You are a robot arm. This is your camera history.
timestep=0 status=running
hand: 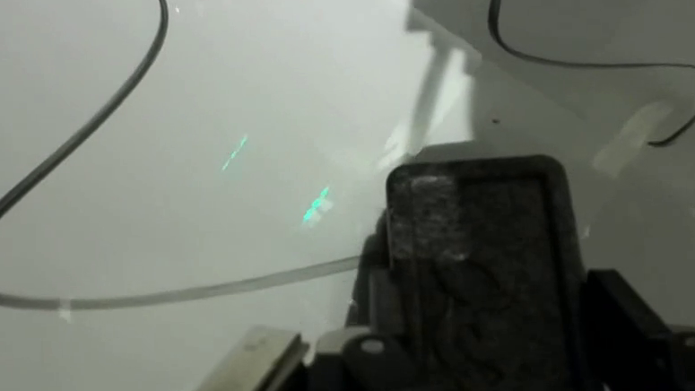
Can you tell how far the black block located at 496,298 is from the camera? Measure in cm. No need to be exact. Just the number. 16
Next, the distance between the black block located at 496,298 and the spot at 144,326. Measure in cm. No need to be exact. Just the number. 10
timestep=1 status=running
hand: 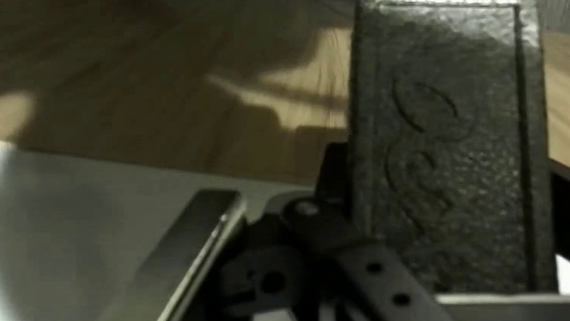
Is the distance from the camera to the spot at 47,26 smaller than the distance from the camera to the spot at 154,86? nope
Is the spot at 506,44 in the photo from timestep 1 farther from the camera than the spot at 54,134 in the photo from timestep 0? nope
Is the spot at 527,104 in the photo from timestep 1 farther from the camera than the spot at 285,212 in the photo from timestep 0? nope
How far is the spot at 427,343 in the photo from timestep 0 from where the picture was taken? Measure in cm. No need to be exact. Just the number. 15
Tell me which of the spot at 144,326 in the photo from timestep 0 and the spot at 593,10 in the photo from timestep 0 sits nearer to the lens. spot at 144,326 in the photo from timestep 0
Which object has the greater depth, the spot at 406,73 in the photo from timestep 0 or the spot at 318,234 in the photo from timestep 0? spot at 406,73 in the photo from timestep 0
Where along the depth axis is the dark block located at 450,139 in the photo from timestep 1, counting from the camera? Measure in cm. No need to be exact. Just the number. 14
